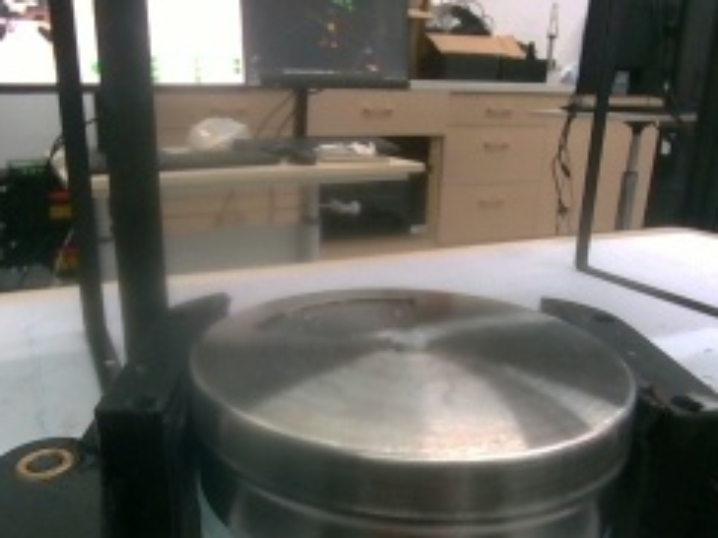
> Let me know the depth of the round brushed-metal lid at pixel (415, 376). Use inches.
3.1
> What's the camera depth reading for point (361, 403), in inches?
2.9
> Give the range difference of point (548, 57) relative to point (367, 379). Use inches.
120.8
> Find the depth of point (444, 164). Use inches.
116.4
> Estimate the camera's range to point (16, 385). Use inches.
11.0
